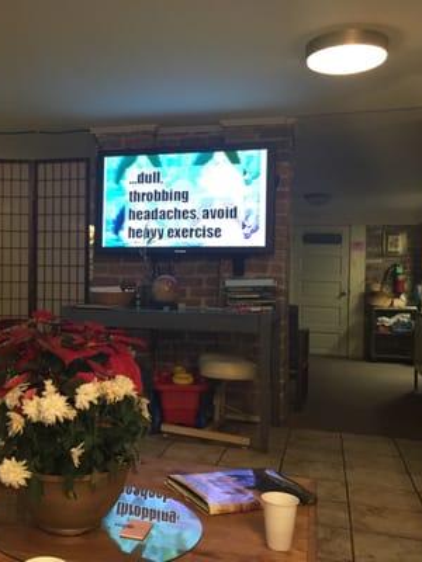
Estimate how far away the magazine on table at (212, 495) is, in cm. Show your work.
Edge pixels: (168, 484), (254, 478)
Physical size ≈ 21.6 cm
Size in pixels = √((254 - 168)² + (484 - 478)²) = 86 px
Focal length ≈ 590 px
Distance = focal length × physical size / size in pixels = 590 × 21.6 / 86 = 148.2 cm
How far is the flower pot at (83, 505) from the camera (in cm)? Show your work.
Edge pixels: (24, 493), (125, 484)
Physical size ≈ 20.1 cm
Size in pixels = √((125 - 24)² + (493 - 484)²) = 101 px
Distance = focal length × physical size / size in pixels = 590 × 20.1 / 101 = 117.4 cm
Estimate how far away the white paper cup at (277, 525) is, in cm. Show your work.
Edge pixels: (279, 491), (279, 552)
Physical size ≈ 12.2 cm
Size in pixels = 552 - 491 = 61 px
Distance = focal length × physical size / size in pixels = 590 × 12.2 / 61 = 118.0 cm
